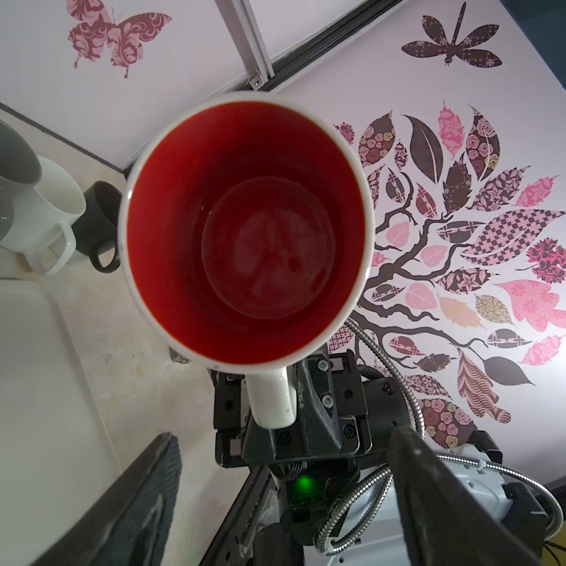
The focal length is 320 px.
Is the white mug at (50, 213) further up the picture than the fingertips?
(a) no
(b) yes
b
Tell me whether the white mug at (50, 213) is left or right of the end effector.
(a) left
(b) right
a
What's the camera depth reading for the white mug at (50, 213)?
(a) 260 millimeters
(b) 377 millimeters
b
